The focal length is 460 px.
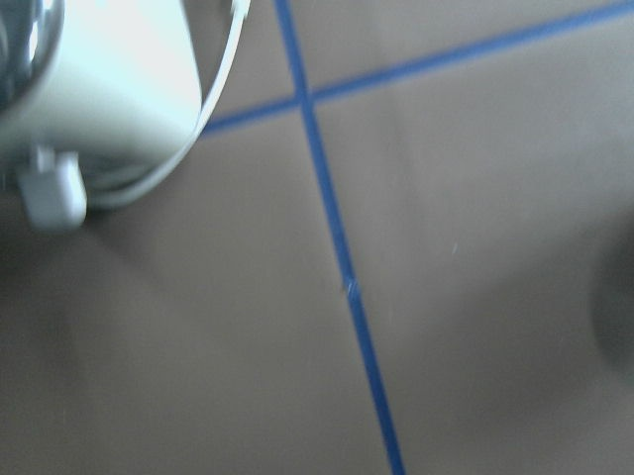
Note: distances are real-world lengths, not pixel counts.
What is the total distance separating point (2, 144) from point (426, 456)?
0.32 m

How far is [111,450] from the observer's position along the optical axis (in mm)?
350

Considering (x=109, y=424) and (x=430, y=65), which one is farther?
(x=109, y=424)

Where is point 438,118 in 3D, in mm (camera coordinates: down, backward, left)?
(-84, -317, -83)

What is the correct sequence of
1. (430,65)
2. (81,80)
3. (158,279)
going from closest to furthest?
(81,80)
(430,65)
(158,279)

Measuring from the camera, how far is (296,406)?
338 mm

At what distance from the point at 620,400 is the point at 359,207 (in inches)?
9.00

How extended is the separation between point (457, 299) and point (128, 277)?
0.24 m

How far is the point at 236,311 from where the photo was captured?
0.34 meters

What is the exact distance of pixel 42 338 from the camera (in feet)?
1.14

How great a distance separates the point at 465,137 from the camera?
1.039 feet

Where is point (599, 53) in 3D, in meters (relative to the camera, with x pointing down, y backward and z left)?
(-0.125, -0.307, -0.189)

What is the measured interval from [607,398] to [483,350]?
0.09 m

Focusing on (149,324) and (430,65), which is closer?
(430,65)

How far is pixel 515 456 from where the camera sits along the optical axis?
0.33 meters

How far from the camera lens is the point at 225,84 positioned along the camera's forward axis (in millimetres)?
324

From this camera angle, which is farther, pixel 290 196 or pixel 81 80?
pixel 290 196

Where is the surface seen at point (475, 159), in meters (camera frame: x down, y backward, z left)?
(-0.055, -0.318, -0.108)

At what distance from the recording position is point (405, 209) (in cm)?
32.3

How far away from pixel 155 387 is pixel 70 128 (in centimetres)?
22.0

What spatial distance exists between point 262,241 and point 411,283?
0.11m

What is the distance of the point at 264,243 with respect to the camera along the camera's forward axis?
0.33 m

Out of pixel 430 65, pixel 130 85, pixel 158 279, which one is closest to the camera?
pixel 130 85
